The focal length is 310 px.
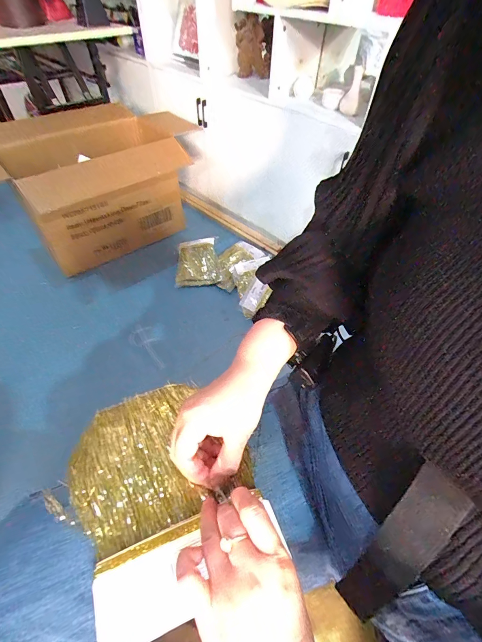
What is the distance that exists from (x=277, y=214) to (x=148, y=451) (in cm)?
122.1

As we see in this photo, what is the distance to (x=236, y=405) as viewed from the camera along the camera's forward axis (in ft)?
0.994

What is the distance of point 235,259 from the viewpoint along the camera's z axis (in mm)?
1380

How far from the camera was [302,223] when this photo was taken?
130.6 centimetres

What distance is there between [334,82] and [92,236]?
4.181 ft

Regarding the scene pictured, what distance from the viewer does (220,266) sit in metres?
1.367

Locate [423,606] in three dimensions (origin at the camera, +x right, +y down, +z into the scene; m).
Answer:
(0.127, 0.200, 0.216)

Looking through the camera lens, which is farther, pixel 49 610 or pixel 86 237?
pixel 86 237

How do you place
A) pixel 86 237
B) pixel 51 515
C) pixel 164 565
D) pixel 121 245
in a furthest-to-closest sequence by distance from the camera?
pixel 121 245 → pixel 86 237 → pixel 51 515 → pixel 164 565

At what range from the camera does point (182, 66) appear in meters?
1.598

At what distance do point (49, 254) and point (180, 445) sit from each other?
1.330 m

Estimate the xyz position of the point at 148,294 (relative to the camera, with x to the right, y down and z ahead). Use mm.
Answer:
(-381, -111, 1274)

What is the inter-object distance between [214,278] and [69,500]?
3.573 feet

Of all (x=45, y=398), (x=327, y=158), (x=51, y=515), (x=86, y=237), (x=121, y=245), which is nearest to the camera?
(x=51, y=515)

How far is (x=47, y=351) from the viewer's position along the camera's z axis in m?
1.022

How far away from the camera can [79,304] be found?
1312 millimetres

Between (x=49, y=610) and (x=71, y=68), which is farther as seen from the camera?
(x=71, y=68)

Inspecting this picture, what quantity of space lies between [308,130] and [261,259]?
515 millimetres

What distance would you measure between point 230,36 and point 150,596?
6.098 ft

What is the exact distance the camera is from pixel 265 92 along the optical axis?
1.541 metres

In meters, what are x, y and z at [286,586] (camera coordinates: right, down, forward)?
(0.031, 0.181, 0.211)

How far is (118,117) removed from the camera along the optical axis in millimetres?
1395

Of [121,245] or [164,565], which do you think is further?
[121,245]
